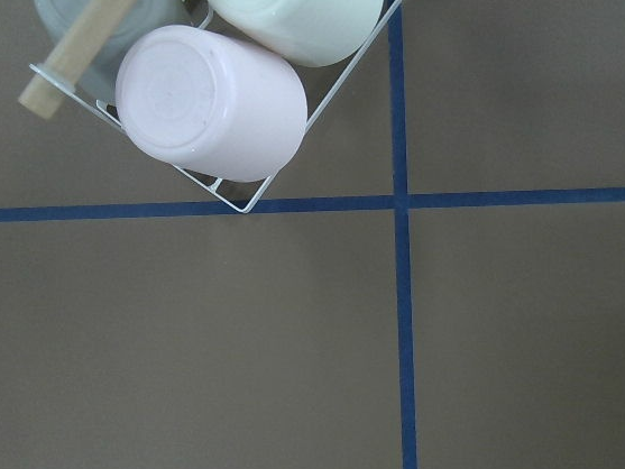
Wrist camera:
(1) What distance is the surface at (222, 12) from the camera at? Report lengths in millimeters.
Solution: 238
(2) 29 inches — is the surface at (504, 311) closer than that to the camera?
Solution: yes
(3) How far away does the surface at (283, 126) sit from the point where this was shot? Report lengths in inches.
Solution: 10.3
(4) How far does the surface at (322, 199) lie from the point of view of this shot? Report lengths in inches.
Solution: 14.8
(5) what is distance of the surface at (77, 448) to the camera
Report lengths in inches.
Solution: 14.8
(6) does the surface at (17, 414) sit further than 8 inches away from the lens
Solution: yes
